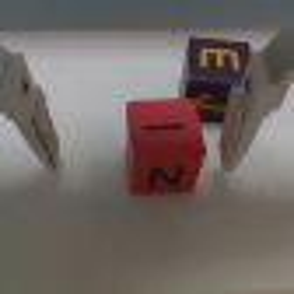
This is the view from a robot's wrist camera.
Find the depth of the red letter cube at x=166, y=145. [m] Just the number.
0.157

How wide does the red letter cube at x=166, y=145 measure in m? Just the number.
0.031

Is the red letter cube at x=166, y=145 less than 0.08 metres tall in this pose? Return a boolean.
True

